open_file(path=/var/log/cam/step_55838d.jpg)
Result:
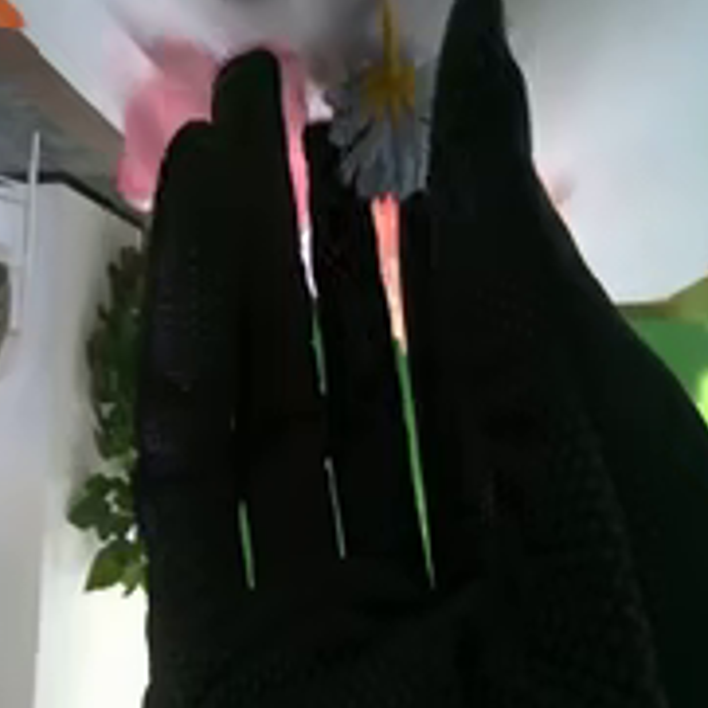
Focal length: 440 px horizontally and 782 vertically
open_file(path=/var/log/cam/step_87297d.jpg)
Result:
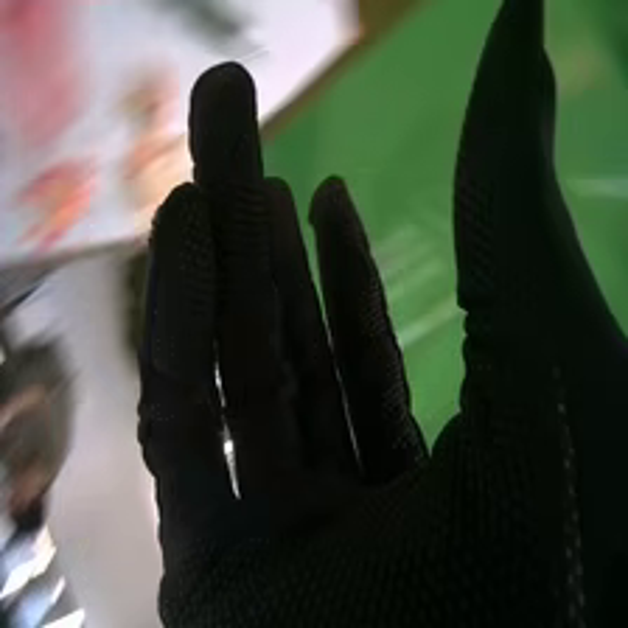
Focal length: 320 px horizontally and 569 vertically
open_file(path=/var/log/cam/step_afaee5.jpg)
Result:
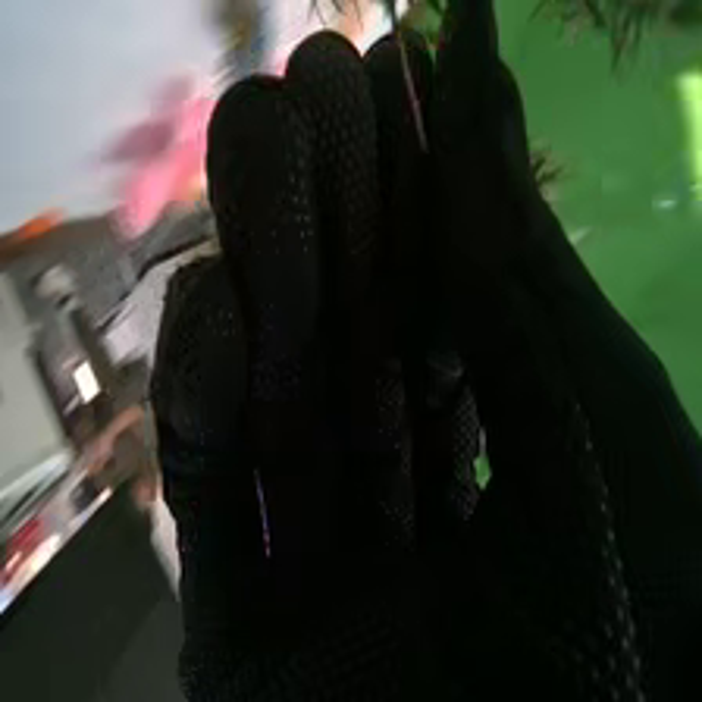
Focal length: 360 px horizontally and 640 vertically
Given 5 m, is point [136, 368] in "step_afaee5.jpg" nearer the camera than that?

yes

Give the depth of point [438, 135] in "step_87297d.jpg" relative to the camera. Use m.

0.49 m

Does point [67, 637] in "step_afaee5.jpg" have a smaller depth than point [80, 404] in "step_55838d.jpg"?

yes

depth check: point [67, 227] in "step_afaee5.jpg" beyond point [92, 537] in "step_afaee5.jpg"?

no

